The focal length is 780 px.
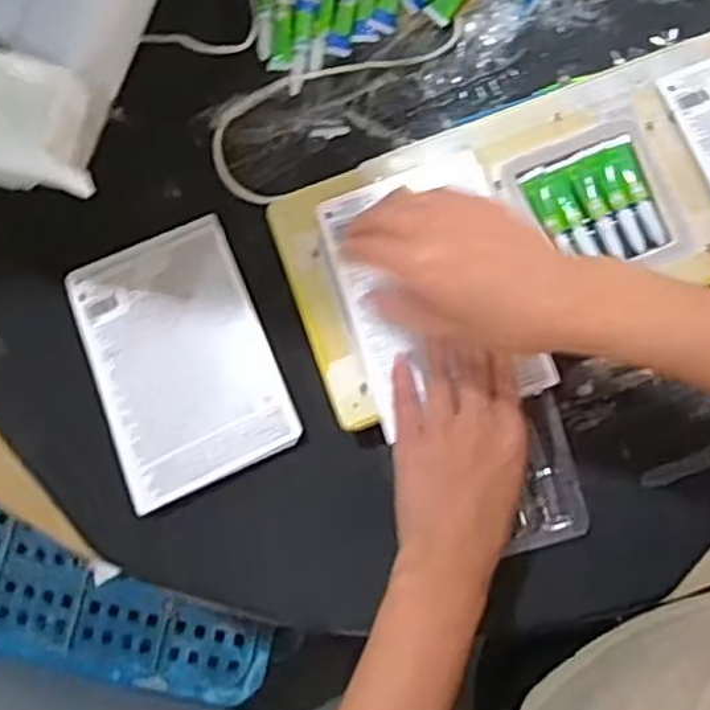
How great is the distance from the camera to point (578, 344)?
37.4 cm

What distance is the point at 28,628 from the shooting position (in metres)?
0.933

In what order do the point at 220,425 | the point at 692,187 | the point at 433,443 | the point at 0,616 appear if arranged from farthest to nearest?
1. the point at 0,616
2. the point at 220,425
3. the point at 692,187
4. the point at 433,443

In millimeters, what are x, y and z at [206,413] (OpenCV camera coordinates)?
(-98, 33, 572)

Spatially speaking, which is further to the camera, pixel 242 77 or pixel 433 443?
pixel 242 77

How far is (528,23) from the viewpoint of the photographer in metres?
0.574

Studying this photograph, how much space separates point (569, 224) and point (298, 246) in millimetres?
189

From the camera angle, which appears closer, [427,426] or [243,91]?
[427,426]

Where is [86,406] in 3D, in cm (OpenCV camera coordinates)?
(-18.2, 2.8, 58.9)

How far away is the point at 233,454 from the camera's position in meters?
0.565

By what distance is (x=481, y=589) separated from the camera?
1.487ft

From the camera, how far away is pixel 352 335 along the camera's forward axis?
1.756 ft

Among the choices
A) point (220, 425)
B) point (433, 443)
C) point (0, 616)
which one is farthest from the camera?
point (0, 616)

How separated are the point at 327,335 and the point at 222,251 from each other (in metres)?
0.110

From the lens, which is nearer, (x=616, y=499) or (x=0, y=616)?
(x=616, y=499)

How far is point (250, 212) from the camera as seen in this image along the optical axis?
0.590 meters

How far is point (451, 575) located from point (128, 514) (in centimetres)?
23.9

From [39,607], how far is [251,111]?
60.6 centimetres

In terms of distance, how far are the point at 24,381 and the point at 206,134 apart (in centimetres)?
21.6

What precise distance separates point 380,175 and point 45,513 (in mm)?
330

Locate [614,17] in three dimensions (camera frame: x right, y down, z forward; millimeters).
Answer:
(207, -270, 572)

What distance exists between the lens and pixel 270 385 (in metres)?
0.569

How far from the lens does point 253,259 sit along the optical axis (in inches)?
23.00
